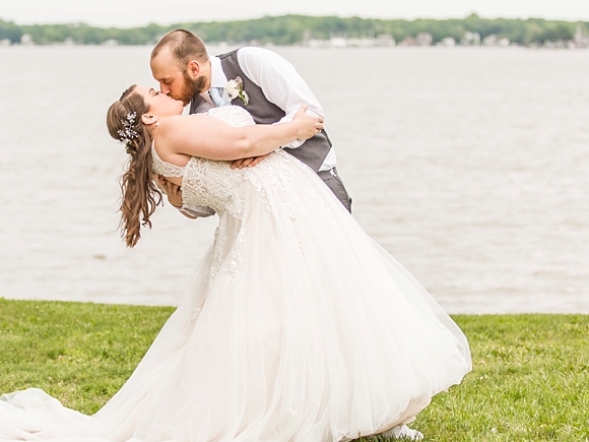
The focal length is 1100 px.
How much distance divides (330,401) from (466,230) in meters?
18.6

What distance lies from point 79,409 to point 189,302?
155cm

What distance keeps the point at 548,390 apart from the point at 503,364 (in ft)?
3.73

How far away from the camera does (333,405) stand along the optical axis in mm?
5783

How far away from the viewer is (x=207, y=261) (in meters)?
6.32

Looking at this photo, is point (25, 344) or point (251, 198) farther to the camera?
point (25, 344)

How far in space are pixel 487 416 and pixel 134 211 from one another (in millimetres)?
2497

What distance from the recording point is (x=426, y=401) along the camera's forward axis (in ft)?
19.3

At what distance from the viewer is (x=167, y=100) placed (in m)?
6.01

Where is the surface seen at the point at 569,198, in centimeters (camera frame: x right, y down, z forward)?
(733, -60, 3039)

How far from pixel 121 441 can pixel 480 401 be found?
8.05ft

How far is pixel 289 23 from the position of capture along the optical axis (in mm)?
78633

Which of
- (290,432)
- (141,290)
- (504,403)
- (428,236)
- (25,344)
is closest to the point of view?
(290,432)

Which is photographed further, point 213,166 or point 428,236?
point 428,236

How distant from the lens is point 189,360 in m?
5.99

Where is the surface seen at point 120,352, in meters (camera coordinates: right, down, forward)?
(-1.46, 1.10, 9.22)

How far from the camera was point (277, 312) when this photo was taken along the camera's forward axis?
5.89 meters

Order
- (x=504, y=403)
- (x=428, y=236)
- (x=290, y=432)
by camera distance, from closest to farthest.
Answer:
(x=290, y=432) < (x=504, y=403) < (x=428, y=236)

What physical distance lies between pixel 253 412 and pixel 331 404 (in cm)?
41

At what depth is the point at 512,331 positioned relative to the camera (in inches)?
402

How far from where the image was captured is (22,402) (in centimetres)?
686

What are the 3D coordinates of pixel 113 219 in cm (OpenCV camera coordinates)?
(-420, -2, 2535)

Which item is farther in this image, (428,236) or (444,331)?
(428,236)
